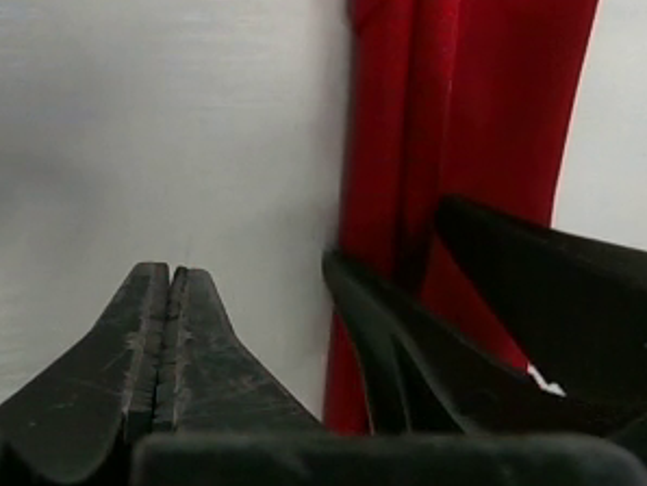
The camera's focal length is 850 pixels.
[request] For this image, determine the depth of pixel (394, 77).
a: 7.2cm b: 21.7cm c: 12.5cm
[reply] b: 21.7cm
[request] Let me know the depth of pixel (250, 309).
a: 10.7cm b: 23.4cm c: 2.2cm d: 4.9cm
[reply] b: 23.4cm
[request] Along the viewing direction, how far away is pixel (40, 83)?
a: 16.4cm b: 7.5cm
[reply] a: 16.4cm
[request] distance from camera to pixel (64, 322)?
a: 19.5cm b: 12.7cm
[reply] a: 19.5cm
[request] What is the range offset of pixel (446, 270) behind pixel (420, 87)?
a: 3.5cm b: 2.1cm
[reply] a: 3.5cm
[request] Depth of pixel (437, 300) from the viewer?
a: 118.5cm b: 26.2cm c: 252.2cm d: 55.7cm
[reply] b: 26.2cm
